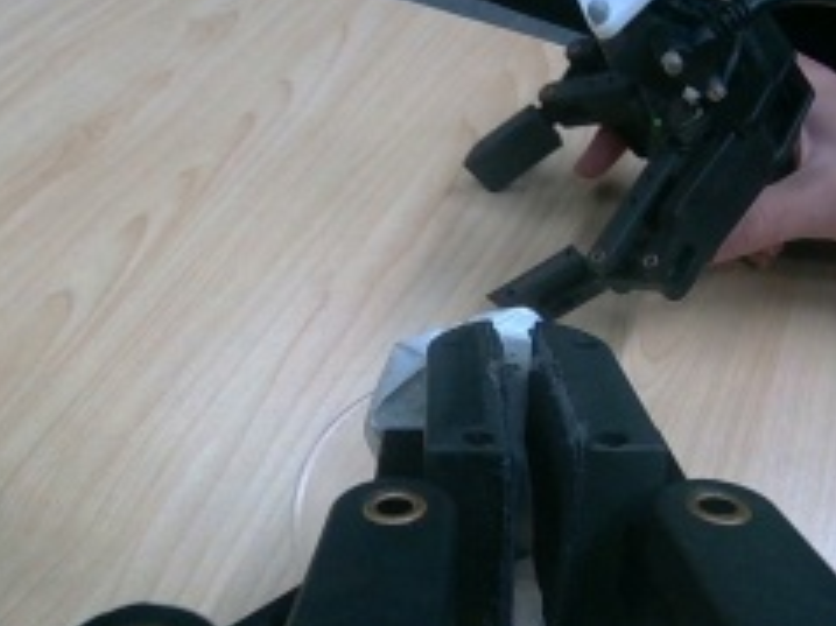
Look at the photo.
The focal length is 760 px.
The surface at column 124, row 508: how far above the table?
0.0 cm
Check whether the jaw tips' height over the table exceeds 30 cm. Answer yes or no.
No
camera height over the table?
23.5 cm
